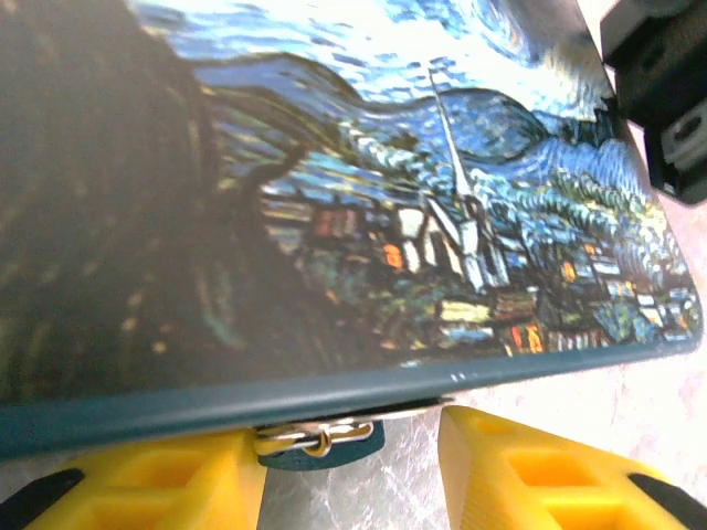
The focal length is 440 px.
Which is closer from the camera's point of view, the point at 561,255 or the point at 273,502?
the point at 561,255

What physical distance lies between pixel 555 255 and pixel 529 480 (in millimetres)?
38

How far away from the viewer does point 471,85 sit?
75 mm

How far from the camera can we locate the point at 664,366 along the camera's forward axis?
237 mm

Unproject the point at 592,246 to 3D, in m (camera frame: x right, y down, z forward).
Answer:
(0.044, -0.003, 0.077)

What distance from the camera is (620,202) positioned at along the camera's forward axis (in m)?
0.088

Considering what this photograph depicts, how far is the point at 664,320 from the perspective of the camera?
0.266 ft

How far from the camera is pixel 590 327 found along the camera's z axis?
7.0 centimetres

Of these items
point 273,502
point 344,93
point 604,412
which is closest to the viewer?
point 344,93

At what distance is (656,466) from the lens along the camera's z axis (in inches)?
7.77

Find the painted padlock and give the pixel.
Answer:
(365,199)

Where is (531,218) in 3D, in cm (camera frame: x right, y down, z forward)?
(3.0, -0.8, 7.2)

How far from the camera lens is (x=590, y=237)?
78mm

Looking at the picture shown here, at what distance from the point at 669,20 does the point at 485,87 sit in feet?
0.209

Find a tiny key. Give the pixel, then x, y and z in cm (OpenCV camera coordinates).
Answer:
(322, 443), at (-0.5, 3.2, 7.8)

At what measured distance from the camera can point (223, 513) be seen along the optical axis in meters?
0.064

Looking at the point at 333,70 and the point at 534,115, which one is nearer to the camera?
the point at 333,70

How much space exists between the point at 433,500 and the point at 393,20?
125mm
